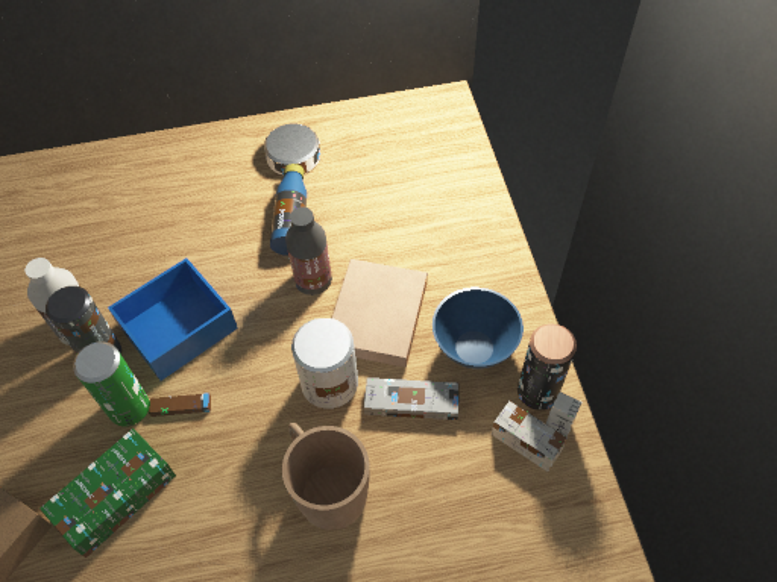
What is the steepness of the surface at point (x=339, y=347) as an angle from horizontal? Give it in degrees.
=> 1 deg
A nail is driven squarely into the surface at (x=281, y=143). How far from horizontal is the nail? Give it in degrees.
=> 90 deg
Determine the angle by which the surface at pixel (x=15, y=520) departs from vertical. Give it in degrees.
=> 90 deg
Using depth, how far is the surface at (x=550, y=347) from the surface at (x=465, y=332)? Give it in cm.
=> 18 centimeters
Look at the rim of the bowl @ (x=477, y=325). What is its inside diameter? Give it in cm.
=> 11 centimeters
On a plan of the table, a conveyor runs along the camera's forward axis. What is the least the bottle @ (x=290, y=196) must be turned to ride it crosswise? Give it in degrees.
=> 89 deg
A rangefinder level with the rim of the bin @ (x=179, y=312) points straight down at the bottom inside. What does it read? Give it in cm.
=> 5 centimeters
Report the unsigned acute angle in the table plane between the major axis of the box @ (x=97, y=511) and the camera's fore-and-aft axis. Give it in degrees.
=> 45 deg
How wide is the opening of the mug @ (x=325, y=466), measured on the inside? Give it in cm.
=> 9 centimeters
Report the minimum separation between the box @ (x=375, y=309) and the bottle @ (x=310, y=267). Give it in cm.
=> 2 centimeters
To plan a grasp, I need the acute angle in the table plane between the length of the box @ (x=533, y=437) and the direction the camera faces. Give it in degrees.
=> 51 deg
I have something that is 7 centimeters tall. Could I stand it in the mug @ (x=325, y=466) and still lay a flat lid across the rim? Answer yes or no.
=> Yes
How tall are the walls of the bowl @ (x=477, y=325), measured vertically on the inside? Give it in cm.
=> 6 centimeters
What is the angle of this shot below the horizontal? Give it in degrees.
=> 57 deg
